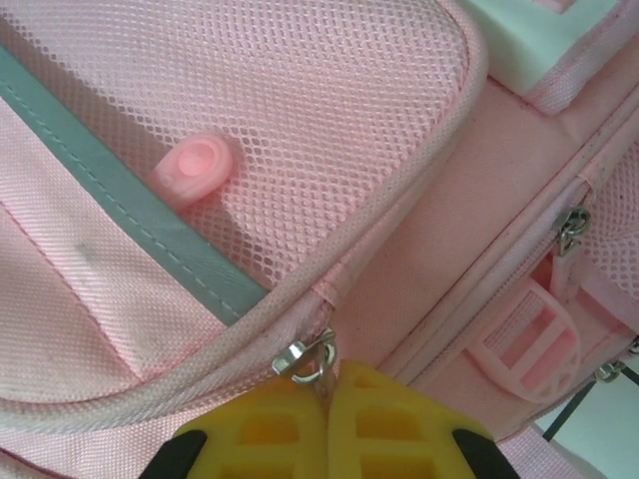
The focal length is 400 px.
**Tell me the distance from the viewpoint to pixel (103, 88).
(A) 0.107 metres
(B) 0.063 metres**
A

**Tell me the distance from the viewpoint to pixel (504, 133).
(A) 0.114 metres
(B) 0.217 metres**
A

**what is distance of the grey-green reflective strip @ (130, 220) to the camera
(A) 0.158 metres
(B) 0.088 metres**
B

**Work out how far pixel (307, 225) is from the camera's viewpoint.
(A) 0.091 metres
(B) 0.251 metres
(C) 0.416 metres
(D) 0.151 metres**
A

**Kindly provide the distance between the grey-green reflective strip @ (130, 220) and pixel (307, 225).
(A) 0.072 metres
(B) 0.040 metres**
B

**How much is the distance from pixel (504, 133) to pixel (237, 402)?
(A) 0.102 metres
(B) 0.190 metres
(C) 0.356 metres
(D) 0.055 metres**
A

**Estimate the camera's range to pixel (456, 75).
(A) 0.100 metres
(B) 0.190 metres
(C) 0.361 metres**
A

**Estimate how far from the lens pixel (130, 307) is.
(A) 0.054 metres
(B) 0.088 metres**
B

